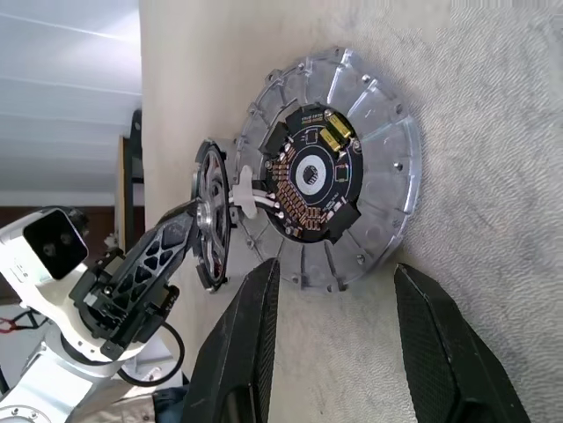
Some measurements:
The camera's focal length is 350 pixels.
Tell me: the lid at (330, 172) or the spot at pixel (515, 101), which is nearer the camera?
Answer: the spot at pixel (515, 101)
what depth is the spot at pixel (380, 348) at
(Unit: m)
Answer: 0.116 m
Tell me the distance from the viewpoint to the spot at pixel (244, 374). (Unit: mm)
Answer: 62 mm
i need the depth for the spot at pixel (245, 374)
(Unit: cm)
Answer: 6.2 cm
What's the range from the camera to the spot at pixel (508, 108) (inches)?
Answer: 3.3 in
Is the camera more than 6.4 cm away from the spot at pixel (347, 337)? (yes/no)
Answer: yes
